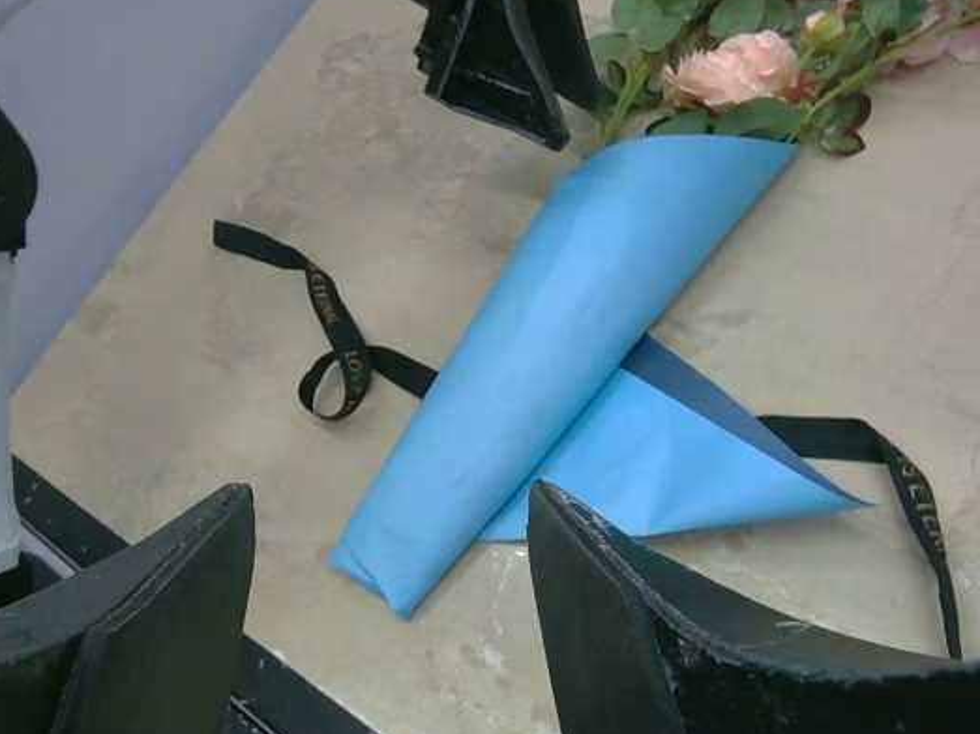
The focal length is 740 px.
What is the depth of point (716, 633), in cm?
7.3
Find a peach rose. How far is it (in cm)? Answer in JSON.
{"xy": [752, 66], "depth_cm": 46.3}
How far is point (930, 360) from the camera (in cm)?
41.1
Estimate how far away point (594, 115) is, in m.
0.56
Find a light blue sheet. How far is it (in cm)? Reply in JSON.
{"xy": [553, 390], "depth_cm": 44.8}
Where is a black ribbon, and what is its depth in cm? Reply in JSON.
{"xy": [816, 437], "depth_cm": 41.3}
